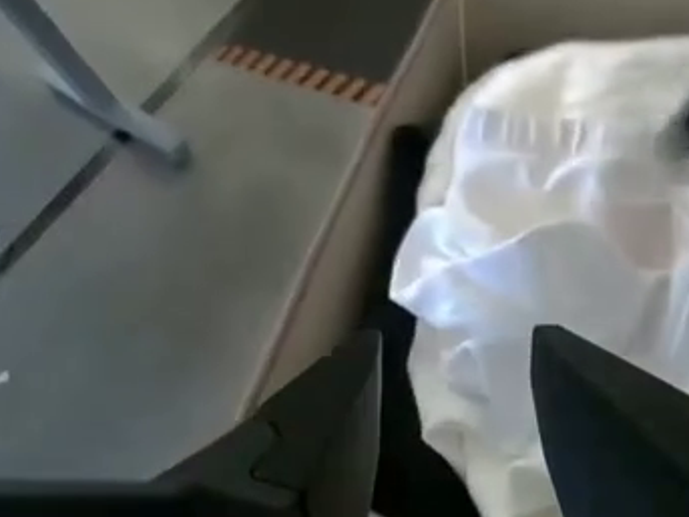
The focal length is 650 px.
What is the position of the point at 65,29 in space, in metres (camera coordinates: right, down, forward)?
(-1.002, -0.829, 2.408)

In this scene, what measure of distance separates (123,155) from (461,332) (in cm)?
186.4

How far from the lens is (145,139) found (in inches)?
75.40

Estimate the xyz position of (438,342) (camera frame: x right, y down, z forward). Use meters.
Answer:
(0.040, 0.035, 0.271)

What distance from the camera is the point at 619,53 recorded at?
290mm

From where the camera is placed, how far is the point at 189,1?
2257 mm

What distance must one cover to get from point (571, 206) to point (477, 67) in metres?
0.16

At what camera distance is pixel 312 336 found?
293mm

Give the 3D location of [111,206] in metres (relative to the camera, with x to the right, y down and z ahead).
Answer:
(-0.646, -0.148, 1.873)

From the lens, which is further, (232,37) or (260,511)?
(232,37)

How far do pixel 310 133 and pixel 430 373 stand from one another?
1.55m

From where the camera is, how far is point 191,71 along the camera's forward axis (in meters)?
2.06

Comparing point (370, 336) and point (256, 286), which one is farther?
point (256, 286)

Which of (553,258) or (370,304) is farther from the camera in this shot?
(370,304)

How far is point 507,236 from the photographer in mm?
253

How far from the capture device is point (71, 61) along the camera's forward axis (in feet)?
6.17

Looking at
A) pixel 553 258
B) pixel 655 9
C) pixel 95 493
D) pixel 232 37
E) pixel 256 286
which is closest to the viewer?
pixel 95 493

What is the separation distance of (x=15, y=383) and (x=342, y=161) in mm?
973

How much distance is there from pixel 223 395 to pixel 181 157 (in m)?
0.74

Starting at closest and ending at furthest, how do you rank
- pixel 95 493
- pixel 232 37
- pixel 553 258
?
pixel 95 493 → pixel 553 258 → pixel 232 37

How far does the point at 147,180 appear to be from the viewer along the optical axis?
6.159ft

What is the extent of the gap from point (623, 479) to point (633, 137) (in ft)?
0.71

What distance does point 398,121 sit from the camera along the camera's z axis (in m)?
0.33
